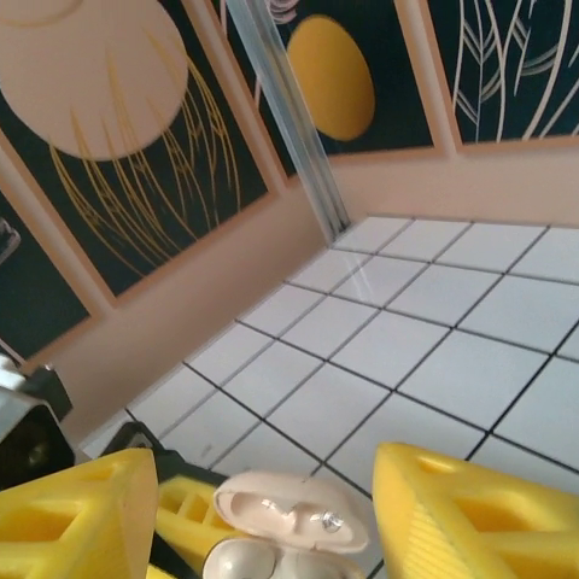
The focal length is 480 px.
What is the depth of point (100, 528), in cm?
6.5
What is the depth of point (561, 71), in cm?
46.3
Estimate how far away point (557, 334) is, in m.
0.43
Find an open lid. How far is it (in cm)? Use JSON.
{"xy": [288, 513], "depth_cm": 15.2}
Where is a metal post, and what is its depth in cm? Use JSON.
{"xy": [288, 109], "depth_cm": 77.4}
